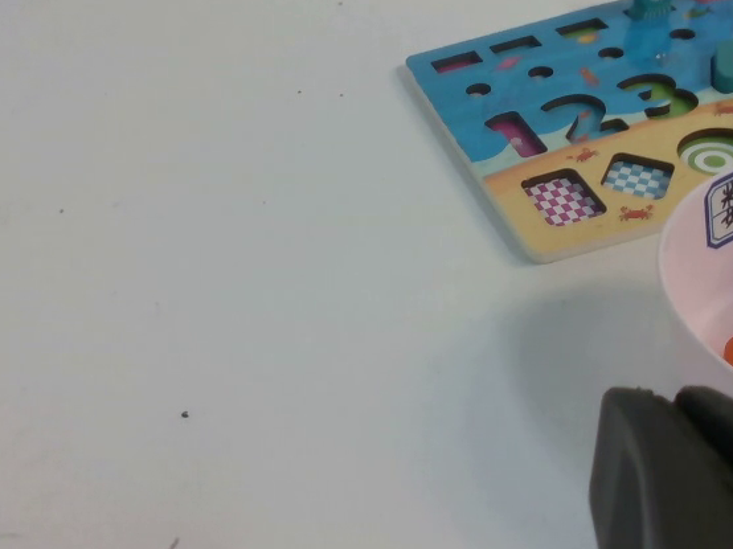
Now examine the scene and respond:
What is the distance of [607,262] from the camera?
347 mm

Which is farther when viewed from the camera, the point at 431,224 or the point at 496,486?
the point at 431,224

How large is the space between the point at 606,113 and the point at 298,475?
24.9cm

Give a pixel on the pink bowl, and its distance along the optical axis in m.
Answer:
[689,290], 0.292 m

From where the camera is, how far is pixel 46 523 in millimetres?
285

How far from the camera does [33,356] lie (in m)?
0.35

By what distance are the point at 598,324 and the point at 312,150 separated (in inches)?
7.38

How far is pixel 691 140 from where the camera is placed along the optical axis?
1.289ft

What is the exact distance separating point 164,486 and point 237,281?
0.11 m

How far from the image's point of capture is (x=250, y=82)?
49.3 centimetres

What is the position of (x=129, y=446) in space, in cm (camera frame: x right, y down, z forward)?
(-9.0, 6.5, 30.5)

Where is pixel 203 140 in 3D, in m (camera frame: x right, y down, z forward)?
(-0.092, -0.075, 0.453)

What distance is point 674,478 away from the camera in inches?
3.49

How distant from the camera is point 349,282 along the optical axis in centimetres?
35.6

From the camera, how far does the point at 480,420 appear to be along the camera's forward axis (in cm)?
29.4

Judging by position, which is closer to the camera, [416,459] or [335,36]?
[416,459]

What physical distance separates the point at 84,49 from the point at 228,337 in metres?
0.30

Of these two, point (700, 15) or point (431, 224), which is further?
point (700, 15)
